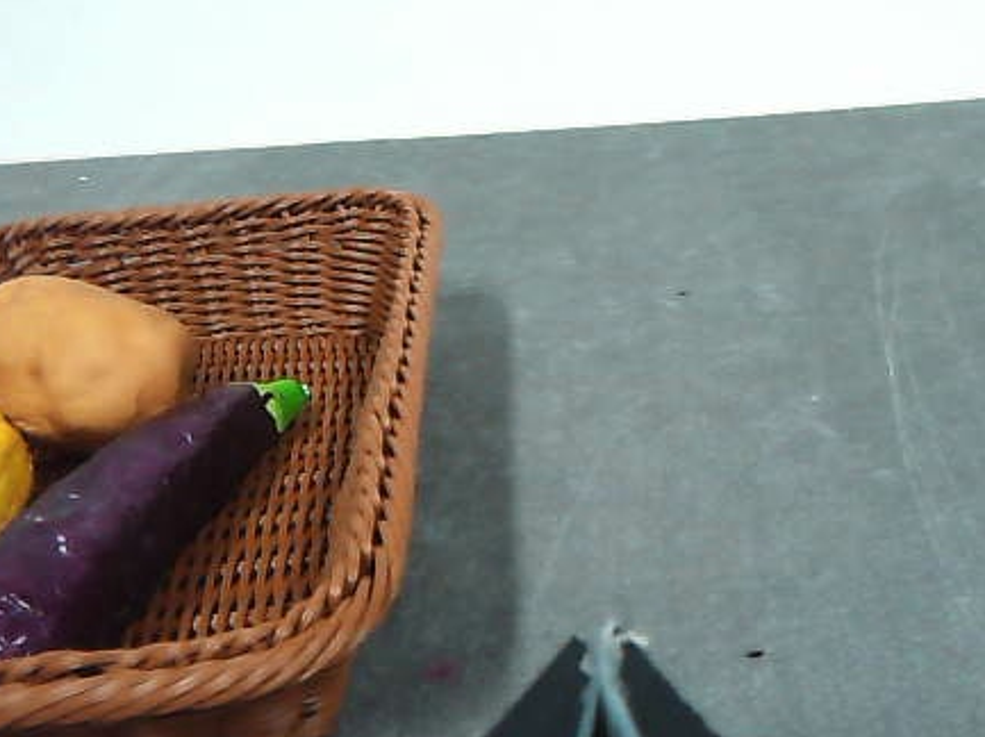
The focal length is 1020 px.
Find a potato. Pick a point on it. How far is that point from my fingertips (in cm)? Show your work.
Where the fingertips would meet: at (610, 660), depth ≈ 13.4 cm
Potato: at (80, 362), depth ≈ 32.9 cm
Forward = object depth - fingertip depth = 32.9 - 13.4 = 19.5 cm
Right of the fingertips ≈ -16.9 cm
Down from the fingertips ≈ -5.8 cm
Total distance = √(forward² + right² + down²) = √(19.5² + (-16.9)² + (-5.8)²) = 26.4 cm
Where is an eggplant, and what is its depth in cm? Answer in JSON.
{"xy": [76, 567], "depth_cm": 26.6}
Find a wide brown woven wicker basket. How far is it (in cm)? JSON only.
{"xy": [308, 285], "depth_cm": 45.0}
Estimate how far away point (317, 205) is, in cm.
43.8
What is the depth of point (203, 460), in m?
0.319
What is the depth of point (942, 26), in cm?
69.6
